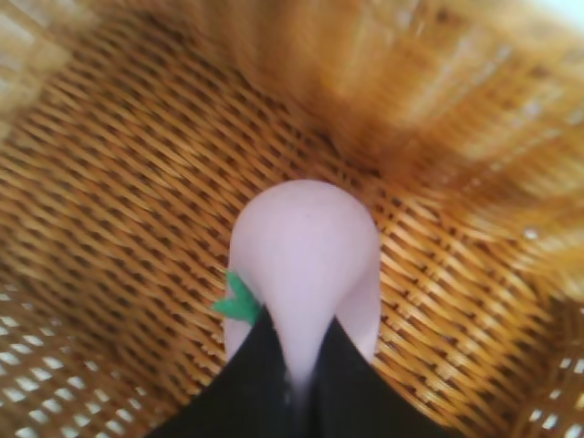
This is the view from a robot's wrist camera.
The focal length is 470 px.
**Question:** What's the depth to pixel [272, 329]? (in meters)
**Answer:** 0.098 meters

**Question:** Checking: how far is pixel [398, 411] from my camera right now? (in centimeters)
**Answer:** 7.2 centimeters

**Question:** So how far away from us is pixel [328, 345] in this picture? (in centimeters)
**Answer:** 9.3 centimeters

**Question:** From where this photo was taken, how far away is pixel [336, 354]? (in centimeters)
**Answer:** 8.9 centimeters

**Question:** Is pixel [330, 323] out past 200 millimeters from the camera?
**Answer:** Nope

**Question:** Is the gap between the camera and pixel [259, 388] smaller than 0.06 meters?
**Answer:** Nope

